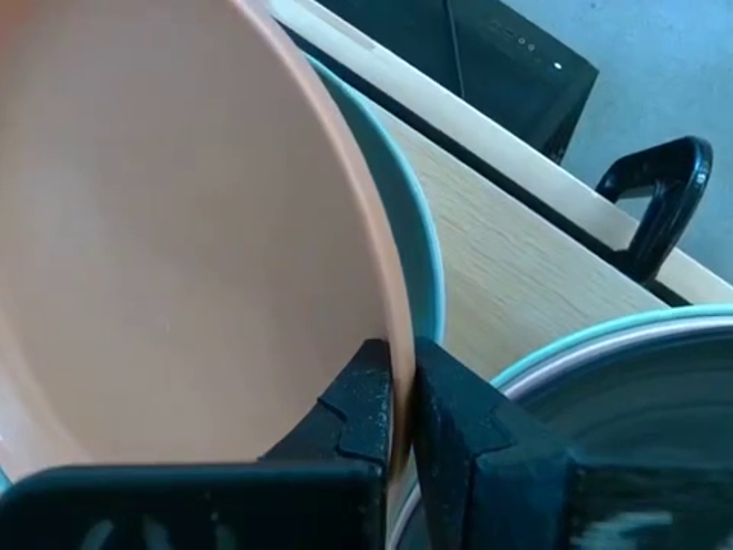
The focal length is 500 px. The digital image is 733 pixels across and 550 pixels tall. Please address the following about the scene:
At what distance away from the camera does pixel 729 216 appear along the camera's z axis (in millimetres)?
970

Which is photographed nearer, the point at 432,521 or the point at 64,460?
the point at 432,521

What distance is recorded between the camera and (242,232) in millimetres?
124

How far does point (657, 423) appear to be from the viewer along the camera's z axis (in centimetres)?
13.4

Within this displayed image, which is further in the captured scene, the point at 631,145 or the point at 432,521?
the point at 631,145

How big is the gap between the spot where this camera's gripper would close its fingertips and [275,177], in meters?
0.050

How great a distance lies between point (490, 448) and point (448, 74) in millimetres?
633

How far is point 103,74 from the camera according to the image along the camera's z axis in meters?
0.128

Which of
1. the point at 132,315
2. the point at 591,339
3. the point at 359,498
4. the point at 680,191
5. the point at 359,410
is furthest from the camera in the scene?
the point at 680,191

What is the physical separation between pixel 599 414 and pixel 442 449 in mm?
79

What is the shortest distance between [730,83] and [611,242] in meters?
0.926

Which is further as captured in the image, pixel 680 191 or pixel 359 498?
pixel 680 191

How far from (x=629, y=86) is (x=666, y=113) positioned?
0.289ft

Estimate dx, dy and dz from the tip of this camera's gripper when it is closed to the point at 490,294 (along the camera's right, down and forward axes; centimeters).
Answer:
(3.7, -1.2, 6.7)

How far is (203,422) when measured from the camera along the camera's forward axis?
149 millimetres

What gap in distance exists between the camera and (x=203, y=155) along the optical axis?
0.401 feet

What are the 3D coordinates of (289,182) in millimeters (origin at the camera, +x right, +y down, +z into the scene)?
(-17, -20, 109)

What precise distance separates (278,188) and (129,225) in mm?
60

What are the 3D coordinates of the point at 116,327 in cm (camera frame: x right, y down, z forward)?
(-8.0, 1.7, 15.5)

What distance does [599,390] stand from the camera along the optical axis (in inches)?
5.12

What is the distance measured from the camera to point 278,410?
133 mm

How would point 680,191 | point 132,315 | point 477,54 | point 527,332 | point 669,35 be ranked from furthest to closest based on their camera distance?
point 669,35 > point 477,54 > point 680,191 > point 527,332 > point 132,315

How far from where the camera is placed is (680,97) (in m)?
0.965

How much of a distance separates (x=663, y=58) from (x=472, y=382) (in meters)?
1.129

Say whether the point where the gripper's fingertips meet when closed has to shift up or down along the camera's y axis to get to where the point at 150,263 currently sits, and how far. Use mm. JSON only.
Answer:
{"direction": "up", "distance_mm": 22}

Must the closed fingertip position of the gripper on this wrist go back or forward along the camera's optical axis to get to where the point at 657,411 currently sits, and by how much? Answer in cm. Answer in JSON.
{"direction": "forward", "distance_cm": 2.4}

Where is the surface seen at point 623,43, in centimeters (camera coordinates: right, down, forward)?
(49.9, -45.0, 96.9)
